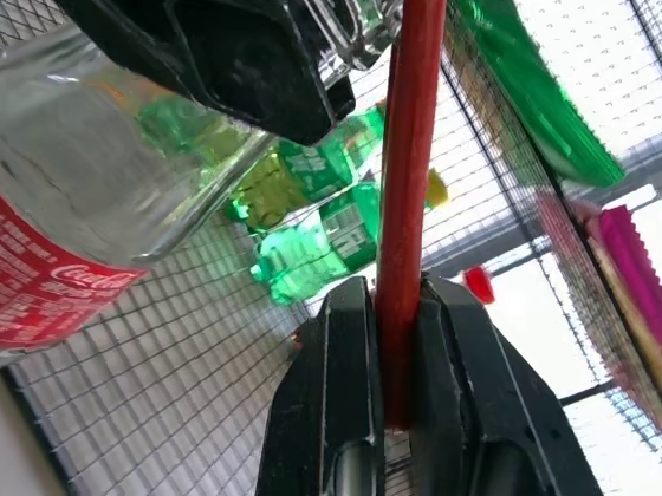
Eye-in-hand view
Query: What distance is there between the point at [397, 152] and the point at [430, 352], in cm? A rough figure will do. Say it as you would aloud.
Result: three centimetres
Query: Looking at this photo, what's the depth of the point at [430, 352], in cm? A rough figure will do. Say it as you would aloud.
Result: seven centimetres
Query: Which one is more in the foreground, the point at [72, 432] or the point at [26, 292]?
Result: the point at [26, 292]
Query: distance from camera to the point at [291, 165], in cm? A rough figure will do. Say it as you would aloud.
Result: thirty-five centimetres
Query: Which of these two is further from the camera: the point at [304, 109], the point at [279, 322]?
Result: the point at [279, 322]
